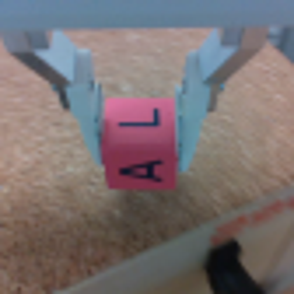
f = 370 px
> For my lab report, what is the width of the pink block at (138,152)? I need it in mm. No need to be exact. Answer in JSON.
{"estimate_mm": 35}
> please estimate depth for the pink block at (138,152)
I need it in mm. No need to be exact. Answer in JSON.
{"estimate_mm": 186}
